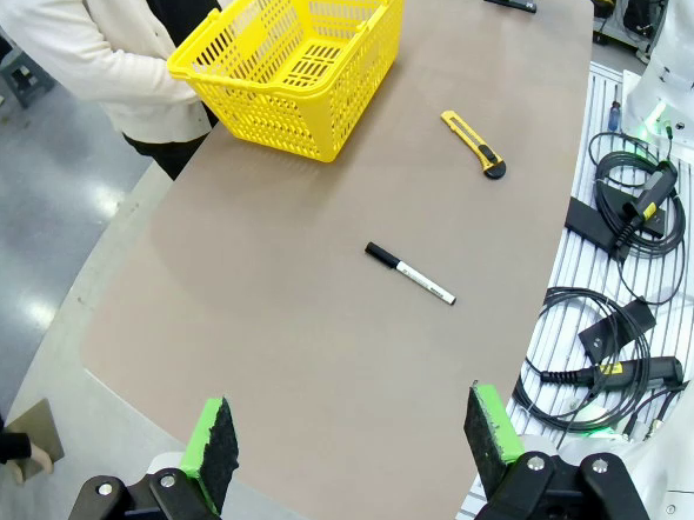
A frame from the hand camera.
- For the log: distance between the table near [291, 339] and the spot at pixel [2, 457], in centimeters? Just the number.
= 158.3
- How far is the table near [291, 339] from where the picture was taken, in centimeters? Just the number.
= 53.4
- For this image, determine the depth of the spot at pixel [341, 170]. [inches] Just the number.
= 24.9
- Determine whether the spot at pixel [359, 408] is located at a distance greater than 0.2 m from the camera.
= yes
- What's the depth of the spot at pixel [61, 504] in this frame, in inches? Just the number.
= 49.2
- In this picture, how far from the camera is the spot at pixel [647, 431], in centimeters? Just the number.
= 49.2
